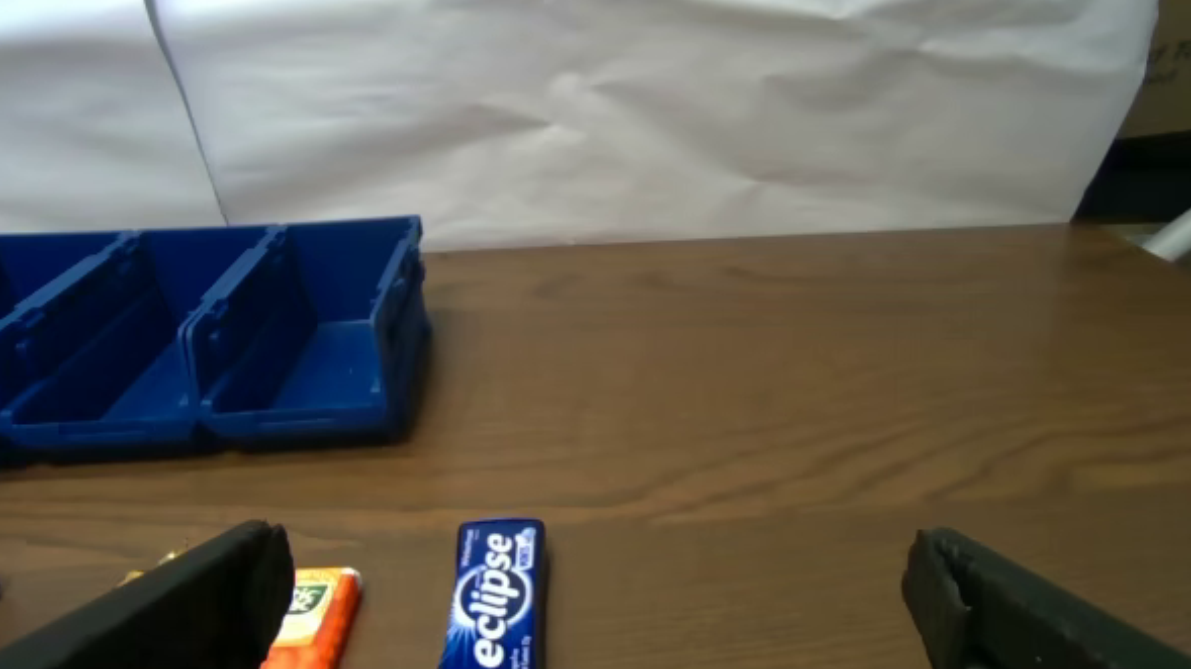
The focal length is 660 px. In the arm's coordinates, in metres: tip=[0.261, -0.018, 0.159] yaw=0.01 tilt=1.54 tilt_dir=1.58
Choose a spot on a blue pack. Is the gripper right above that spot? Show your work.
Blue pack: pixel (494, 649)
Going straight down, the gripper lands: below the image
Gap right in the image ~ -0.045 m
Gap up in the image ~ 0.077 m
Image right, in the arm's axes = (cos(yaw), sin(yaw)) = (cos(0.01), sin(0.01)) = (1.000, 0.010)
Image up, in the arm's axes = (-sin(yaw), cos(yaw)) = (-0.010, 1.000)
Move = gap right * image right + gap up * image up = -0.045 * (1.000, 0.010) + 0.077 * (-0.010, 1.000) = (-0.046, 0.077) m
New position = tip + move = (0.261, -0.018) + (-0.046, 0.077) = (0.215, 0.059) m
Distance to move = sqrt((-0.046)**2 + 0.077**2) = 0.090 m
Lined up (within 0.02 m)? 0.090 >= 0.02, so no
